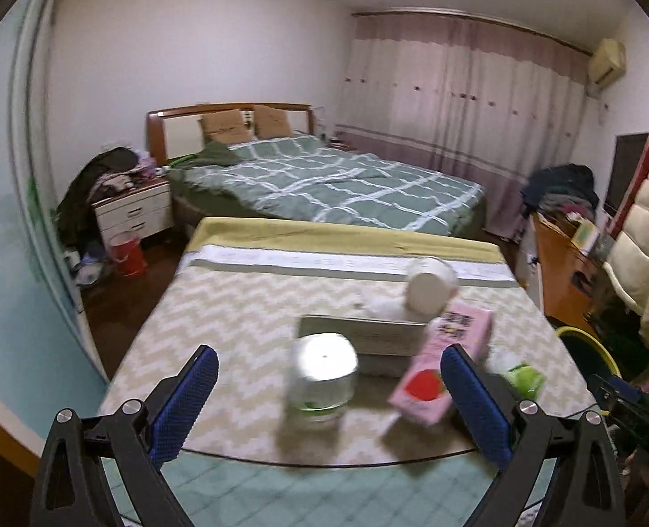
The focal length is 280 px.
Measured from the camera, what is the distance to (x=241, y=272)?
0.403 m

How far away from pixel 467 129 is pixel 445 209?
197.8 centimetres

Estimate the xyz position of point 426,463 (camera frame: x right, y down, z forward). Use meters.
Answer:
(0.089, 0.173, 0.181)

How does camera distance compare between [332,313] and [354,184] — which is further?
[354,184]

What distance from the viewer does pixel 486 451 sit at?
0.192 feet

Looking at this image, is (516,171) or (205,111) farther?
(516,171)

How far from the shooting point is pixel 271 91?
2466mm

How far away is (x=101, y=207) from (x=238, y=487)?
73.79 inches

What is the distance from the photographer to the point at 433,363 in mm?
214

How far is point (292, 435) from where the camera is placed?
20.2 centimetres

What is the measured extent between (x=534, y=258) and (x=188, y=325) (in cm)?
170.3

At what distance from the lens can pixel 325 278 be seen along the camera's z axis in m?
0.411

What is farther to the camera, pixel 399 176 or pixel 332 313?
pixel 399 176

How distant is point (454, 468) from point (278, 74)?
10.531 feet

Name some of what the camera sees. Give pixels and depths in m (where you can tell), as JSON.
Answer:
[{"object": "bed", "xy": [329, 180], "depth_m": 1.483}, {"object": "flat grey box", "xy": [369, 342], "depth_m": 0.238}, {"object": "green-and-white wrapper", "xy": [519, 375], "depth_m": 0.199}, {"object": "small clear cup", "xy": [323, 373]}, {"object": "pink strawberry carton", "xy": [430, 363], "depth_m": 0.215}, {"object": "tabletop", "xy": [221, 319], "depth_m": 0.315}]

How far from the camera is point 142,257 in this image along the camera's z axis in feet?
5.153

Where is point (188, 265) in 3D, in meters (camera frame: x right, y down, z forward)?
(-0.220, 0.002, 0.407)

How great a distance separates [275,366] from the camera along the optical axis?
0.267 meters
